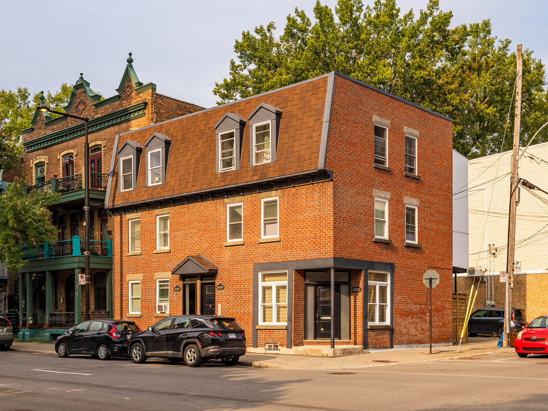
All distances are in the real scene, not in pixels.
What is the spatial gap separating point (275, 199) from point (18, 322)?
21260mm

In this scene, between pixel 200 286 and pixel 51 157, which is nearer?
pixel 200 286

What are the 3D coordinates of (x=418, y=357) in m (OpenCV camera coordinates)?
(4.82, 5.08, 22.52)

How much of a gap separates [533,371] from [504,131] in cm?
3568

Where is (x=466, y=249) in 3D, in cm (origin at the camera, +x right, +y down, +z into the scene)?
(878, 202, 3074)

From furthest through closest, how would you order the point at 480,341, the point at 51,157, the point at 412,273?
1. the point at 51,157
2. the point at 480,341
3. the point at 412,273

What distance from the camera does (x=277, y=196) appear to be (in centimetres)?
2524

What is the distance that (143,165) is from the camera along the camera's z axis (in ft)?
102

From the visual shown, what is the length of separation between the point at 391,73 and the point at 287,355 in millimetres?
22518

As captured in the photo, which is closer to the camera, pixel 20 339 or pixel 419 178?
pixel 419 178

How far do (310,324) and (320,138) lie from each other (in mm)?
6730

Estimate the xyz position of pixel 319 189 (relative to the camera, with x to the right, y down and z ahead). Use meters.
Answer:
(1.62, -0.56, 23.82)

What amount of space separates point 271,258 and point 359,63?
66.5 feet

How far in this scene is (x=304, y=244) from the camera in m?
24.1

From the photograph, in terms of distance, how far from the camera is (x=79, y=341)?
77.8 feet

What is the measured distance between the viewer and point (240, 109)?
2743cm

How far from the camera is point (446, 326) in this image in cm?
2834

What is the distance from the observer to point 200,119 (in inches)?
1144

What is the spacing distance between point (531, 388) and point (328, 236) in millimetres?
10703

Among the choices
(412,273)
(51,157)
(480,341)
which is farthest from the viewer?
(51,157)

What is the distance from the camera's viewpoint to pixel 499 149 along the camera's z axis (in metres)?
51.5

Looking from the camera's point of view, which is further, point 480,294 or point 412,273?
point 480,294

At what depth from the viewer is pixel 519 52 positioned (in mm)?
28748
